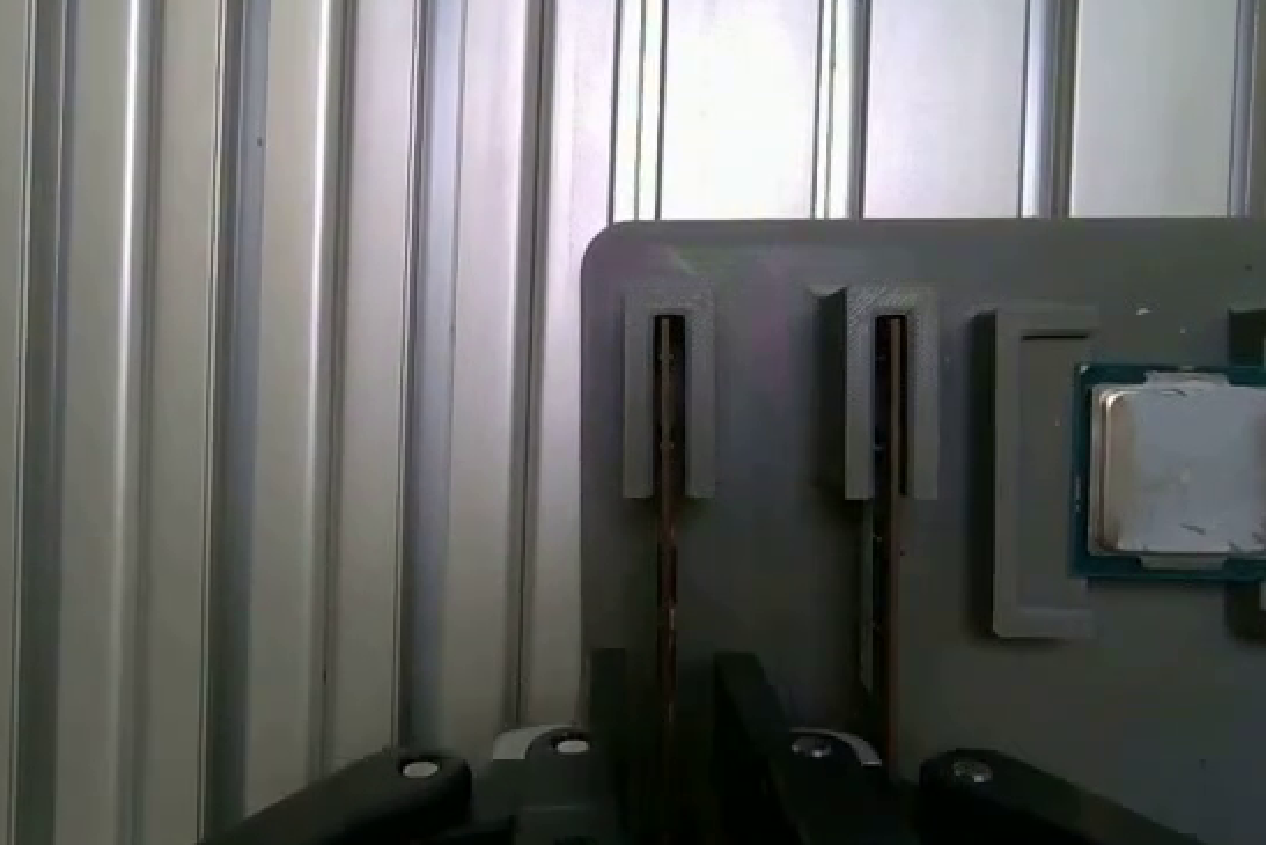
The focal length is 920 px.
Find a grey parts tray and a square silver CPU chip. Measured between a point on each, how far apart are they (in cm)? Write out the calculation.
Grey parts tray: pixel (1188, 700), depth ~ 16.7 cm
Square silver CPU chip: pixel (1188, 445), depth ~ 15.4 cm
Offset across the image ~ 4.8 cm
Depth offset = 16.7 - 15.4 = 1.3 cm
Total distance = sqrt(offset across the image**2 + depth offset**2) = sqrt(4.8**2 + 1.3**2) = 5.0 cm
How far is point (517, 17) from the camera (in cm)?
17.7
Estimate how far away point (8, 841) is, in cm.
18.4
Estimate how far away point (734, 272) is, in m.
0.169
